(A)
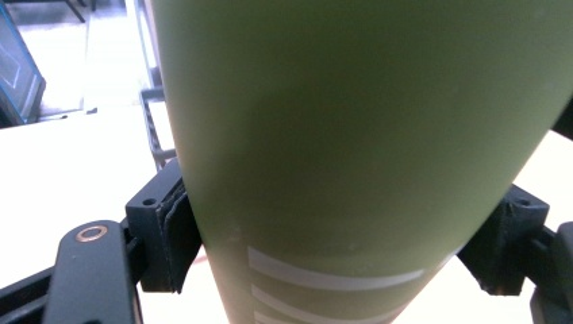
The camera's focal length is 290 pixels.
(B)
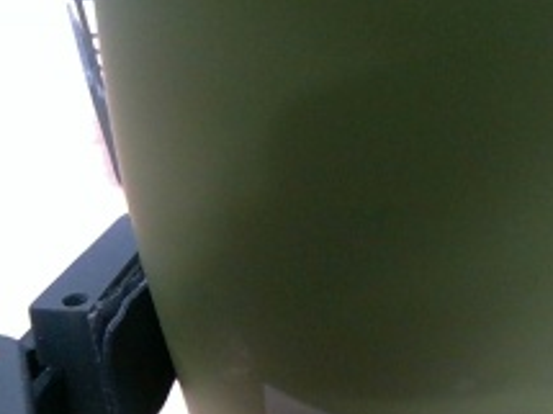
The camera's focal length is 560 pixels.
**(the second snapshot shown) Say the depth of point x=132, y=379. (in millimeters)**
81

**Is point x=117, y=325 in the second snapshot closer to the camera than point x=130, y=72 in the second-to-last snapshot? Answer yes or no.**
Yes

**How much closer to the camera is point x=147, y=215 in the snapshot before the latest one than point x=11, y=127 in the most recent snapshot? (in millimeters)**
264

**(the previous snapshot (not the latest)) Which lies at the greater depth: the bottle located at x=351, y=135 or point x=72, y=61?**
point x=72, y=61

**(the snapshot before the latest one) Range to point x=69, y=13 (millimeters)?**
2673

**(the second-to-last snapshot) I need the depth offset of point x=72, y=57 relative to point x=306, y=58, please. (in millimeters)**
1963

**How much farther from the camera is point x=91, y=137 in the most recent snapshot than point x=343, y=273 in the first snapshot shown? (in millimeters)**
264

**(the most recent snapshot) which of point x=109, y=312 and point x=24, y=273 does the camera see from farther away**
point x=24, y=273

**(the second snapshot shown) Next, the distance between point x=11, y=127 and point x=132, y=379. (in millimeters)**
292

